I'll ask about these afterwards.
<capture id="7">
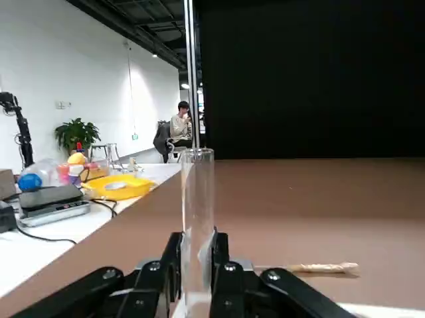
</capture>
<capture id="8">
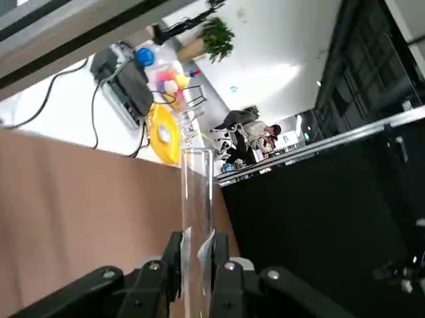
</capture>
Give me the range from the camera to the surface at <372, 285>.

1142 mm

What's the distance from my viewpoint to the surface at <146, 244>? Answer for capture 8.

592 mm

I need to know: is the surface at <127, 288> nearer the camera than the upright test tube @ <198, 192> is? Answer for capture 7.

yes

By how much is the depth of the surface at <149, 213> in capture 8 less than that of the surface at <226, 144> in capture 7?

690 mm

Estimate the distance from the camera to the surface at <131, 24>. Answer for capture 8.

205 mm

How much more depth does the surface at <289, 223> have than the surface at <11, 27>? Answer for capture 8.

1081 mm

